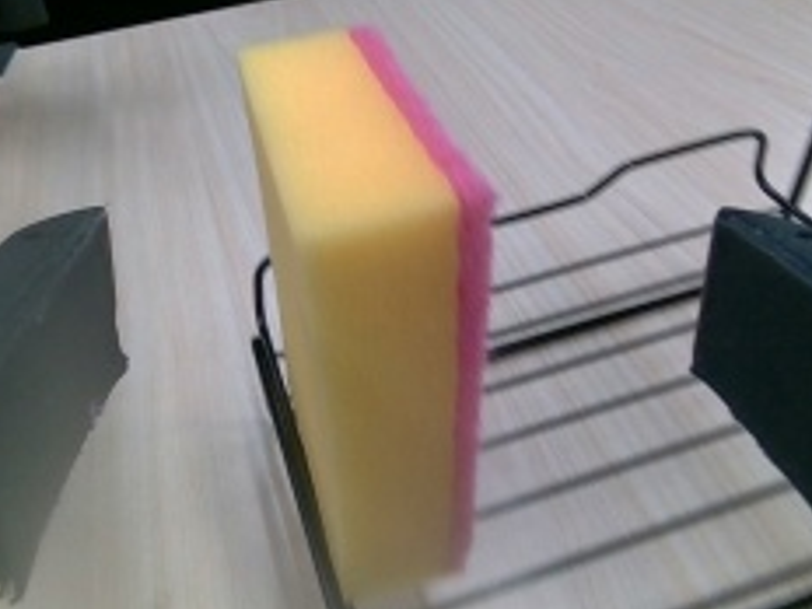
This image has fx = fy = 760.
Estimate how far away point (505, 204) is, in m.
0.336
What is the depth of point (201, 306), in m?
0.304
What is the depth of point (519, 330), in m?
0.278
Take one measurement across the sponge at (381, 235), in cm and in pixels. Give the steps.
True size ≈ 11.8 cm
Edges: (351, 31), (433, 574)
Size in the image = √((433 − 351)² + (574 − 31)²) = 549 px
